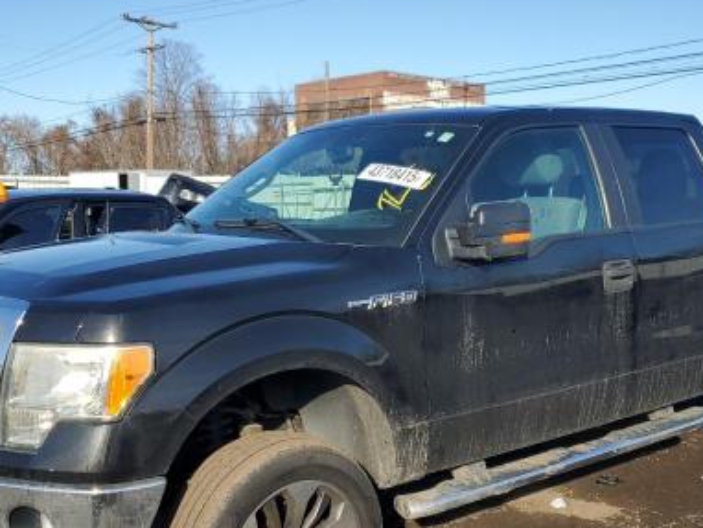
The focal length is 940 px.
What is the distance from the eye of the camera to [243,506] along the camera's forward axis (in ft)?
10.1

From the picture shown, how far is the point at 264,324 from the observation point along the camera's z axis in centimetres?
320

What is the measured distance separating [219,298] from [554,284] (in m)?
1.64

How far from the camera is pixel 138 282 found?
3194 mm

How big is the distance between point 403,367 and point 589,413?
124 cm

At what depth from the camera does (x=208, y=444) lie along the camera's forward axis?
376cm

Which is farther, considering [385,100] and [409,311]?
[385,100]

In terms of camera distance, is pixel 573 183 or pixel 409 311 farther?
pixel 573 183

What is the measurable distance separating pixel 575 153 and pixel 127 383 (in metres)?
2.57

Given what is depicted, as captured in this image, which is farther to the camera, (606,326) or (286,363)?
(606,326)

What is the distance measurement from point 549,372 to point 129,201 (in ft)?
19.9

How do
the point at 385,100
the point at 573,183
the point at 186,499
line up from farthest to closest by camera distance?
the point at 385,100 → the point at 573,183 → the point at 186,499

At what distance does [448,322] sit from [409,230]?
1.31ft

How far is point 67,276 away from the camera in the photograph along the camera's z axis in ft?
10.6

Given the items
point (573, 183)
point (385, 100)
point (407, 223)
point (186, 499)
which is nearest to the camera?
point (186, 499)

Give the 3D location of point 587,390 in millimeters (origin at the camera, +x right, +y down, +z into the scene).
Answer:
(1099, 590, 4299)

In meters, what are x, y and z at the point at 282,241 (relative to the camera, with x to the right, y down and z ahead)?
(-0.27, -0.09, 3.75)

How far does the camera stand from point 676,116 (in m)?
5.30

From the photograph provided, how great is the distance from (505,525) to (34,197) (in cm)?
589

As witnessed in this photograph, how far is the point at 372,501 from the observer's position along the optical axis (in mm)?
3471

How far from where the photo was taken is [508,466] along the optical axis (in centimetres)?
412

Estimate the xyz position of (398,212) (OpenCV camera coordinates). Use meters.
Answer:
(0.19, -0.21, 3.87)

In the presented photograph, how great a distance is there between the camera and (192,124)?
188ft
